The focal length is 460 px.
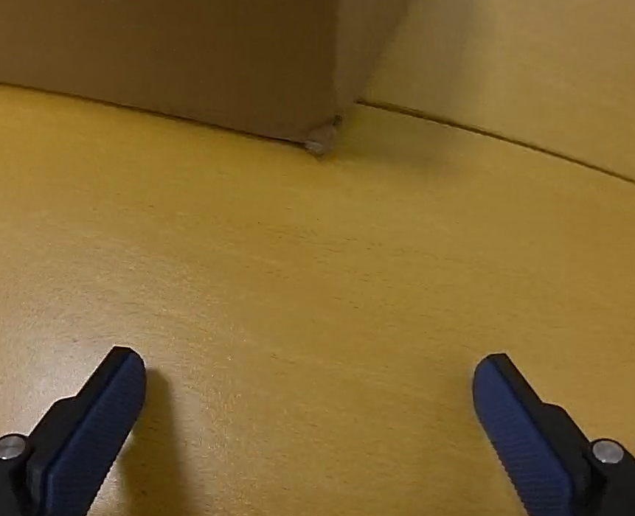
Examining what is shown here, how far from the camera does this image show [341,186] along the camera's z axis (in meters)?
0.164

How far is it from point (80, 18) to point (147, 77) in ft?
0.130

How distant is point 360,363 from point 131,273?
0.078 m

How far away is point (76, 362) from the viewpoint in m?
0.122

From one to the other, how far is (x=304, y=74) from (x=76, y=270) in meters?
0.103

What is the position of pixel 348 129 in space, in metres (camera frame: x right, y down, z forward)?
(0.013, -0.053, 0.181)

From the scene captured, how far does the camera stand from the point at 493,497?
10.6 cm

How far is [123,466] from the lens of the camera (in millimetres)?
107

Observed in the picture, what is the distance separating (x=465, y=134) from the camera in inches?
7.20

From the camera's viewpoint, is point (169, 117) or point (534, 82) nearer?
point (169, 117)

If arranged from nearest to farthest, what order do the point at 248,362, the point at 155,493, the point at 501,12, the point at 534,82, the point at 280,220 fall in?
the point at 155,493 < the point at 248,362 < the point at 280,220 < the point at 534,82 < the point at 501,12

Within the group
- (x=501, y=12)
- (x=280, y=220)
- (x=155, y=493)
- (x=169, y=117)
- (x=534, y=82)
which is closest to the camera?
(x=155, y=493)

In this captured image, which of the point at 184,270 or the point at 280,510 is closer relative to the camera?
the point at 280,510

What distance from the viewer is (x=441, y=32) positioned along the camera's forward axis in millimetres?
233

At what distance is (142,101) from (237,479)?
0.502ft

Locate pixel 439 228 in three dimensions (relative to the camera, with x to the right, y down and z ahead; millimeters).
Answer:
(43, -10, 155)

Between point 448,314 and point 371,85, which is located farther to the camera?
point 371,85

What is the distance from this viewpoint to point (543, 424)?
80mm

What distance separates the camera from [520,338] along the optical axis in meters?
0.133

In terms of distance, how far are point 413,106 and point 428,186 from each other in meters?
0.047

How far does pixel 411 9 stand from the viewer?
0.807 feet

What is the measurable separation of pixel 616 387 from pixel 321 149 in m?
0.139

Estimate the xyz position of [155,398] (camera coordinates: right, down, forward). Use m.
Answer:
(-0.046, 0.041, 0.119)
